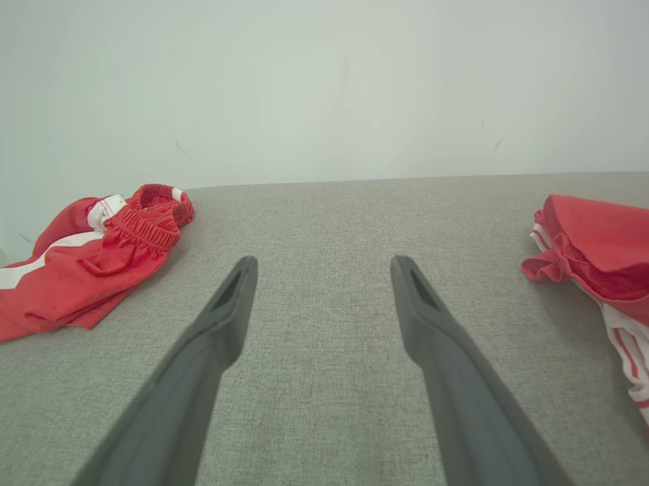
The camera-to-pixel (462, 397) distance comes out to 2.6 inches.
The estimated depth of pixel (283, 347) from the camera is 8.6 inches.
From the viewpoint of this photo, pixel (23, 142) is 25.2 inches away.
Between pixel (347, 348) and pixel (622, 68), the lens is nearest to pixel (347, 348).
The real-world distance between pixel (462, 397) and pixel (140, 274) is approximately 10.9 inches.
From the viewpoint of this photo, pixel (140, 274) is 10.8 inches away.
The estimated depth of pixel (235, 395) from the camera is 7.6 inches.
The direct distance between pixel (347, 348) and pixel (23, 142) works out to 31.7 inches.
